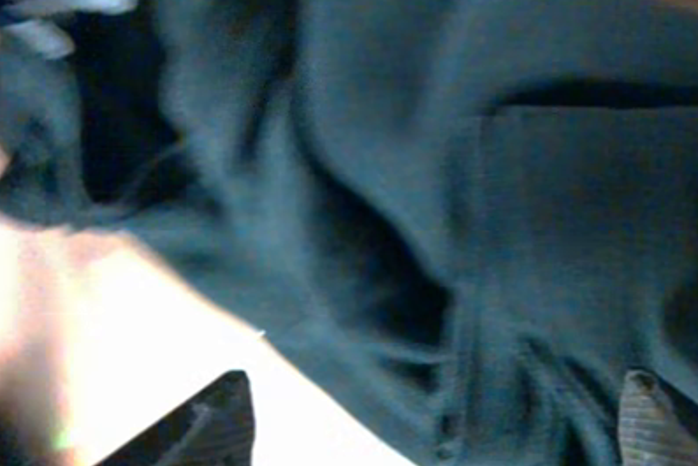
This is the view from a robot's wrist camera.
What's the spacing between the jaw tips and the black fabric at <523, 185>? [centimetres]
roughly 4.8 cm
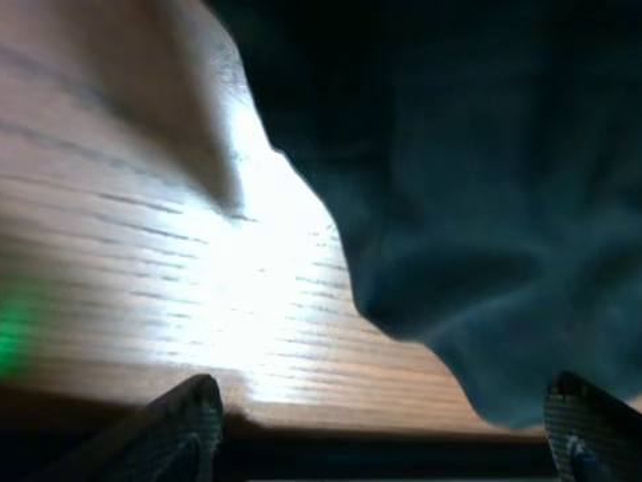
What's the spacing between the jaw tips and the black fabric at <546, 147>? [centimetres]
roughly 7.7 cm
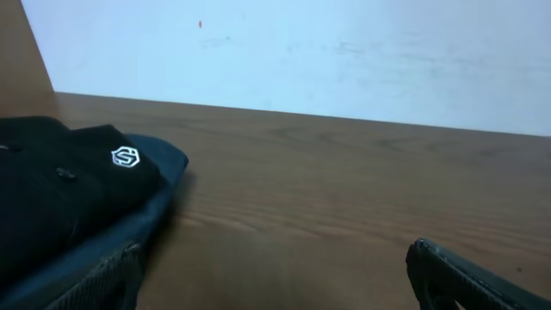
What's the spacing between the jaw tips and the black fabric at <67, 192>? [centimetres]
roughly 16.5 cm
